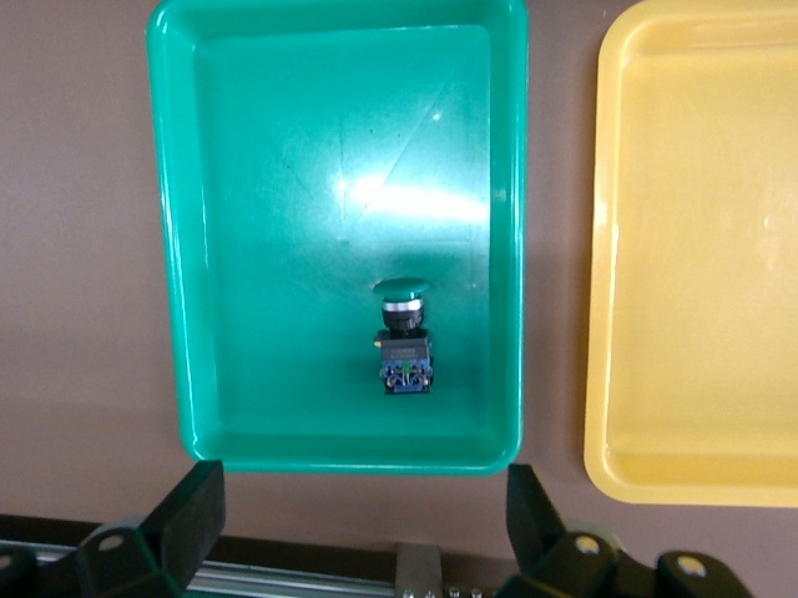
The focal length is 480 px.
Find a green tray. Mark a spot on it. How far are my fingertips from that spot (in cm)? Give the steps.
Where the fingertips would meet: at (370, 476), depth ≈ 16.4 cm
Green tray: at (181, 251), depth ≈ 34.3 cm
Forward = object depth - fingertip depth = 34.3 - 16.4 = 17.9 cm
Right of the fingertips ≈ -14.7 cm
Down from the fingertips ≈ -9.5 cm
Total distance = sqrt(forward^2 + right^2 + down^2) = sqrt(17.9^2 + (-14.7)^2 + (-9.5)^2) = 25.0 cm
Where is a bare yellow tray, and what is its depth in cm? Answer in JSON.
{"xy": [698, 251], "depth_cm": 33.6}
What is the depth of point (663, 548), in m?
0.369
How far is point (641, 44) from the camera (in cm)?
31.0
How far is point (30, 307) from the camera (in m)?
0.378
